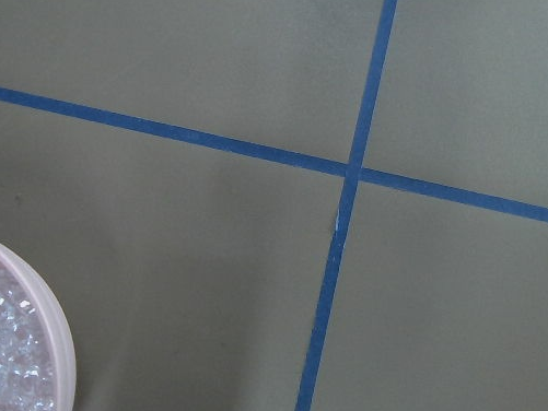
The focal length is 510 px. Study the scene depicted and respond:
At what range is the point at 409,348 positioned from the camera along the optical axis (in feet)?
1.172

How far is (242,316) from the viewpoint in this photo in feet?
1.184

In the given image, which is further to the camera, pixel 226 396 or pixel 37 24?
pixel 37 24

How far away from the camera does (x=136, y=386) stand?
1.173 ft

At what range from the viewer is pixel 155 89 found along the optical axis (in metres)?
0.377

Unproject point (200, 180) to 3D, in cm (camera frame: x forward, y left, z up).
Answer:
(37.0, 5.4, 1.8)

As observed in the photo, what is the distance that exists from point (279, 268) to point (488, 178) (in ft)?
0.542

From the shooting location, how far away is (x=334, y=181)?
14.50 inches

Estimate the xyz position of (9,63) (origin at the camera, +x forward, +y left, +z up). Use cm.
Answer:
(38.1, 20.1, 10.8)

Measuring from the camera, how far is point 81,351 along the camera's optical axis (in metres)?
0.360

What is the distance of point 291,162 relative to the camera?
0.370 m

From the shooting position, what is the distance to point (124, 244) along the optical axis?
1.203 ft

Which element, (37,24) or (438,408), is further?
(37,24)

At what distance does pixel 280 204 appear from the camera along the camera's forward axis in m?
0.367

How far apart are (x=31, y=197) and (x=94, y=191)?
0.153 feet

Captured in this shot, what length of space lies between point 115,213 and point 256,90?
0.452ft

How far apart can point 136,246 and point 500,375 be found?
0.271m

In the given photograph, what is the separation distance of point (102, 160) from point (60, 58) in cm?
8.6

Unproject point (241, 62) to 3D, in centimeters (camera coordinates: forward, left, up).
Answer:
(37.8, 2.5, 10.8)

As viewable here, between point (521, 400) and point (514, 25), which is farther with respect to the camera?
point (514, 25)

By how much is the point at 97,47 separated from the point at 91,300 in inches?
7.41
